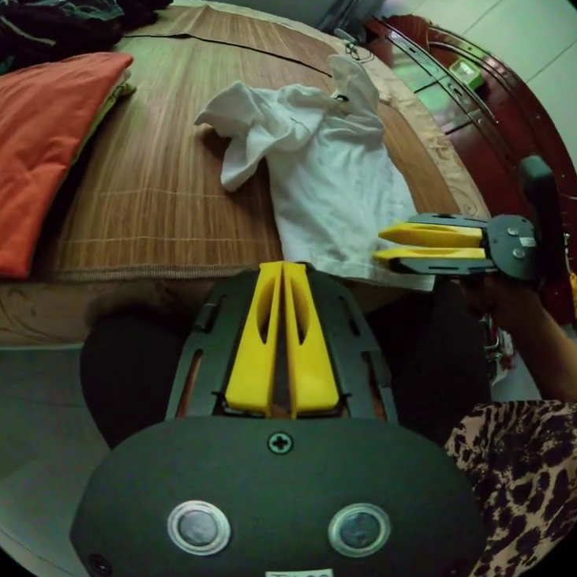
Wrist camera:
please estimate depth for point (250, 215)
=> About 14.4 inches.
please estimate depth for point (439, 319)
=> About 21.6 inches.
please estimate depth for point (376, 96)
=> About 22.0 inches.
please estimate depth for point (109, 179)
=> About 10.6 inches.
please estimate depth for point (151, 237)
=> About 11.0 inches.
